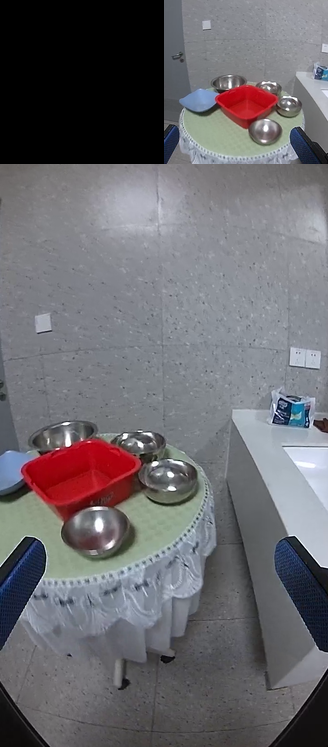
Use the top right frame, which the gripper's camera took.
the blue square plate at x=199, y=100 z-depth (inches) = 26.3
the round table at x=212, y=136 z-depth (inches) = 18.9
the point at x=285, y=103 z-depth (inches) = 24.7
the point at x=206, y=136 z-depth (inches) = 18.8
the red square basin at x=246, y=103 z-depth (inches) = 27.3
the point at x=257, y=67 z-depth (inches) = 53.9
